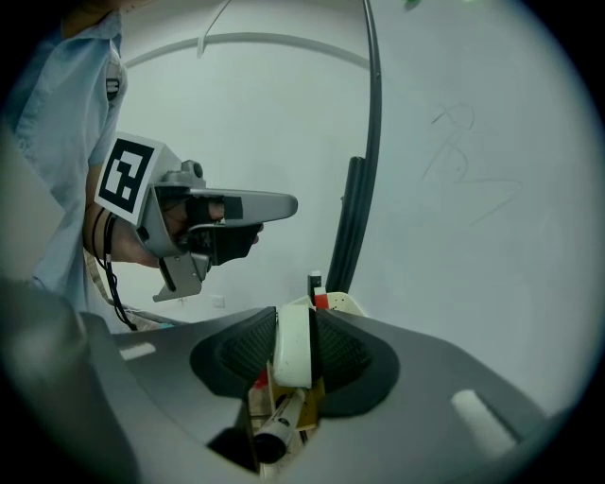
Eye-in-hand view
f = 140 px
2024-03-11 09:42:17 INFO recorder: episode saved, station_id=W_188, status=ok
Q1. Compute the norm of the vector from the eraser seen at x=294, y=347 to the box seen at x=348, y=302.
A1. 109 mm

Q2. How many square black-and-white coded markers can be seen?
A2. One

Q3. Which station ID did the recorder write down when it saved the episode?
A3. The recorder logged the station ID as W_188.

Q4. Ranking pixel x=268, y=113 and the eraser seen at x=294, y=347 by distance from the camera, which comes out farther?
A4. Pixel x=268, y=113

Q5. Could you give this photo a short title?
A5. Gripper at work by a whiteboard

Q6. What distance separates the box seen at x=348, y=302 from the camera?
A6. 171 mm

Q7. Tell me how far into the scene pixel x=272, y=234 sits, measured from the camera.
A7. 781 mm

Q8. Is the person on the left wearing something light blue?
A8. Yes

